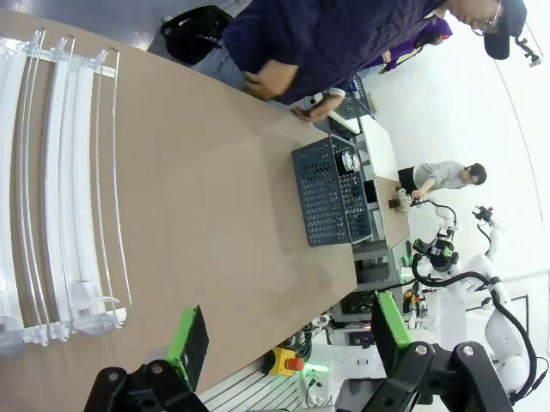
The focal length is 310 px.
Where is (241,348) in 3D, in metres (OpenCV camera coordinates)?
(-0.074, 0.242, 0.556)

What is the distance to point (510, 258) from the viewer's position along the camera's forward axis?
3.395 meters

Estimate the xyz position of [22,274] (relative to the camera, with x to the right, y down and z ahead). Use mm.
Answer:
(-291, 59, 261)

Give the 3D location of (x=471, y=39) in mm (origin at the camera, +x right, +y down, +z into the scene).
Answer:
(2718, -2611, 3297)

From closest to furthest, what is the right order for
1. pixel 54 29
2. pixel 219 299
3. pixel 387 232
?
pixel 54 29 < pixel 219 299 < pixel 387 232

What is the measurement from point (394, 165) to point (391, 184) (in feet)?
1.785

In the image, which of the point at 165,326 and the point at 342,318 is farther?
the point at 342,318

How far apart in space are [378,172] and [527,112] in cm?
267.5

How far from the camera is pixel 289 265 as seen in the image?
753 mm

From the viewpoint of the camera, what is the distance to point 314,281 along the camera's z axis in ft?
2.804

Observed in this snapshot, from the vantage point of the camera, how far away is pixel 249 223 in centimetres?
65.0

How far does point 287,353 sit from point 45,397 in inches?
26.01

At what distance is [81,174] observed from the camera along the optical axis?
347 millimetres

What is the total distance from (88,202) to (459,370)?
41.8cm

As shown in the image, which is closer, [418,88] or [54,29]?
[54,29]

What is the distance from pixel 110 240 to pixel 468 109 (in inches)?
175.13

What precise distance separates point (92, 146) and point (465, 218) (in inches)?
170.18

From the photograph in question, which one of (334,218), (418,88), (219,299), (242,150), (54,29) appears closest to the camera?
(54,29)

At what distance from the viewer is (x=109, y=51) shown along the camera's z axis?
40.0 cm

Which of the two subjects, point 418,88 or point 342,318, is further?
point 418,88

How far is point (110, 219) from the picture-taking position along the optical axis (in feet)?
1.255

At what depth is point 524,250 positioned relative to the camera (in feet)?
10.701

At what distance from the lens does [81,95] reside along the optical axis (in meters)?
0.354
